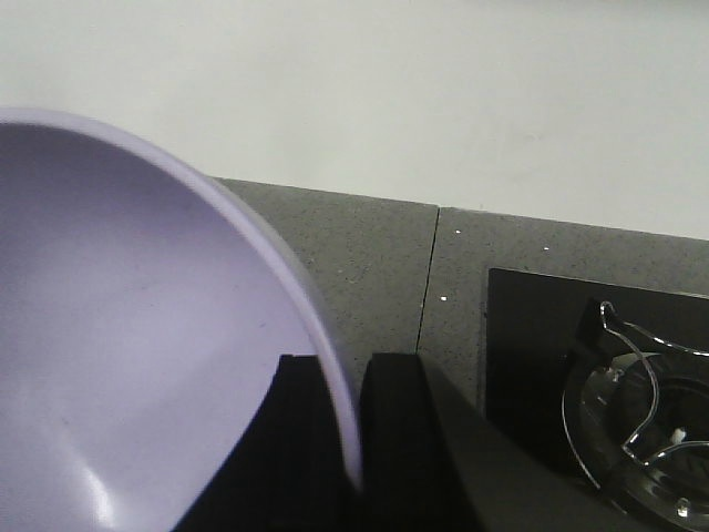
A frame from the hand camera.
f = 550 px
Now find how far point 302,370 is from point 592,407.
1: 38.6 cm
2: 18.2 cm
1
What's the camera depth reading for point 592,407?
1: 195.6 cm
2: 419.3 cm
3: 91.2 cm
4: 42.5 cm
4
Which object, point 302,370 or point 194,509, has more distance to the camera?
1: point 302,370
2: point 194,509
1
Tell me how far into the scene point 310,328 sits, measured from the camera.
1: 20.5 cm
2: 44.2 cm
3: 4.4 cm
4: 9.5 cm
4
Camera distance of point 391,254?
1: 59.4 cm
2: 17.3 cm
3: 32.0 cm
1
